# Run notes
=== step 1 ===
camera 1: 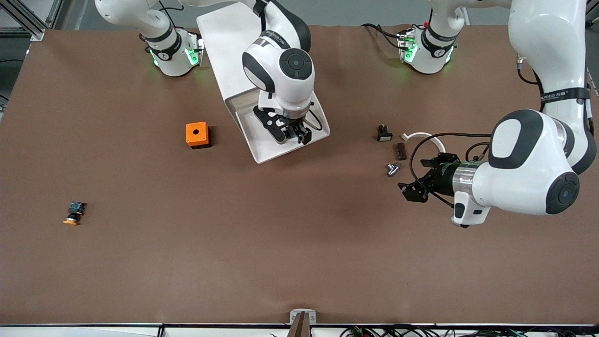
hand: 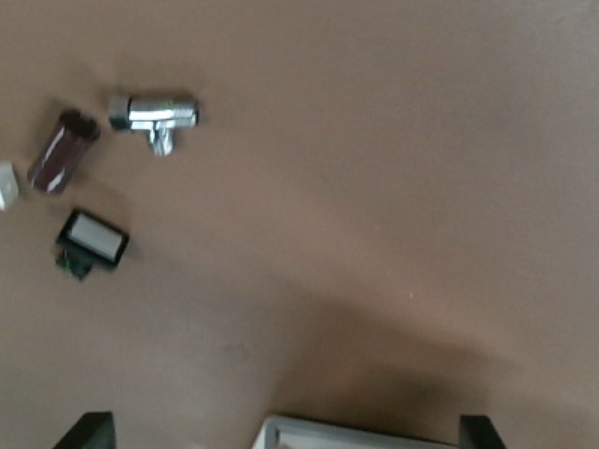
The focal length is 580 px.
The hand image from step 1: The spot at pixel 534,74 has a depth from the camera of 38.4cm.
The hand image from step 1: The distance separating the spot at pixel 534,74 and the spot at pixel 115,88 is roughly 28.5cm.
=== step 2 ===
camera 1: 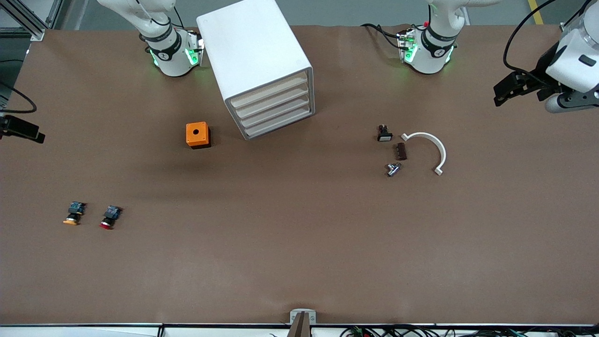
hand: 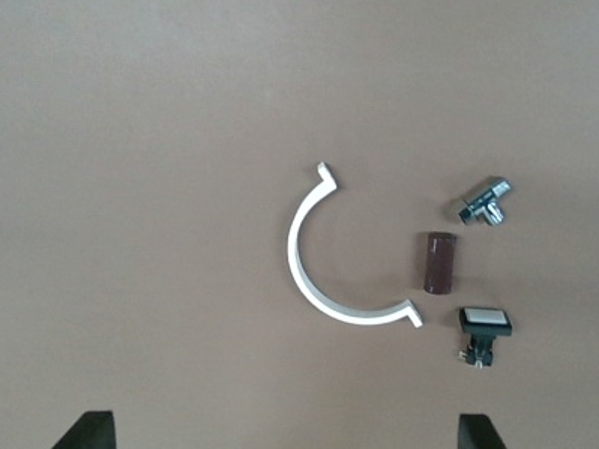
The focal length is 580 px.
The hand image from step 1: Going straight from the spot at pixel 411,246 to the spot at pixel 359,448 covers 28.0cm.
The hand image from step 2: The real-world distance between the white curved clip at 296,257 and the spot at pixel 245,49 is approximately 21.8cm.
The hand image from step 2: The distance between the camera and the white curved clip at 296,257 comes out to 61.6cm.
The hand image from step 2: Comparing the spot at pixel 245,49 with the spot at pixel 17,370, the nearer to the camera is the spot at pixel 245,49.
